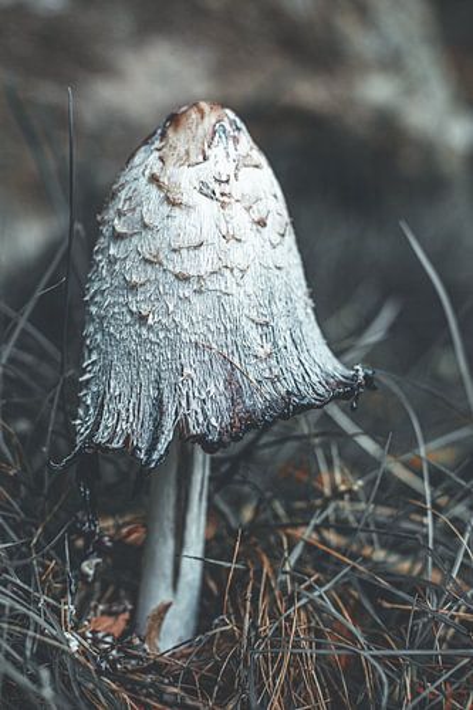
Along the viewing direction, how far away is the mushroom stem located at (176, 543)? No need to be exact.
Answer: 29 cm
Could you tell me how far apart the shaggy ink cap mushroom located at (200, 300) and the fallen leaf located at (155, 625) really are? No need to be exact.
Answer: 8 cm
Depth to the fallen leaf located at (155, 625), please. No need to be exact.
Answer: 28 cm
